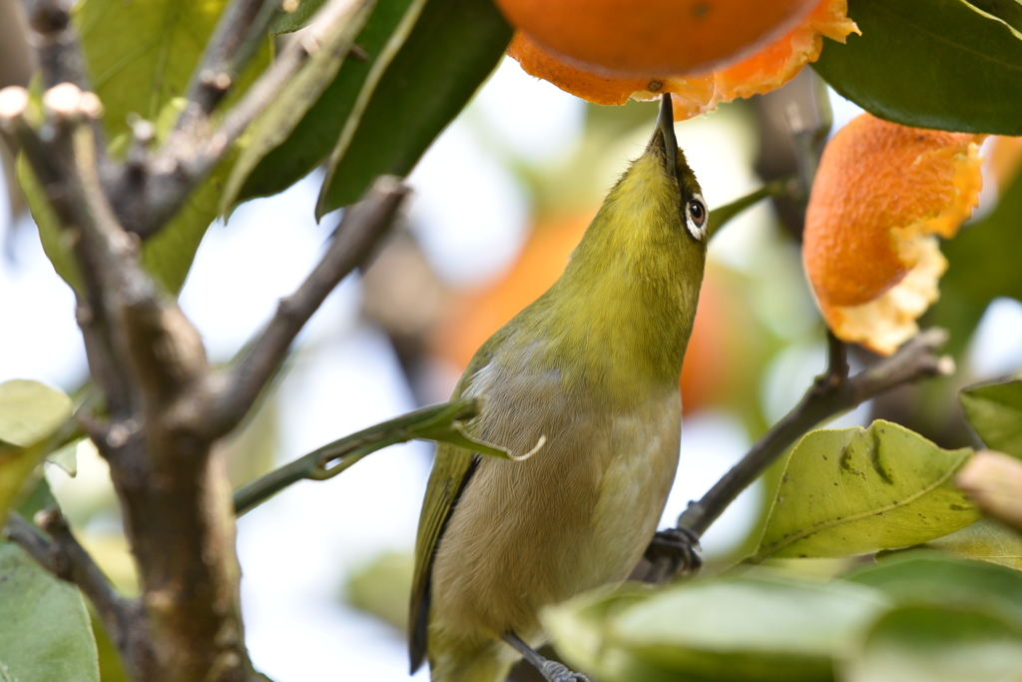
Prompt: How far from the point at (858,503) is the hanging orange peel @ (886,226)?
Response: Approximately 4.8 cm.

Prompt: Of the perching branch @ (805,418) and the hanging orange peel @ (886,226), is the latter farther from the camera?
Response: No.

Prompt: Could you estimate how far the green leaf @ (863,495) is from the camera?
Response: Approximately 24.3 cm.

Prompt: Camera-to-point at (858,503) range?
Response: Approximately 24.5 cm.

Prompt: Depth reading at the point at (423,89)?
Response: Approximately 22.6 cm.

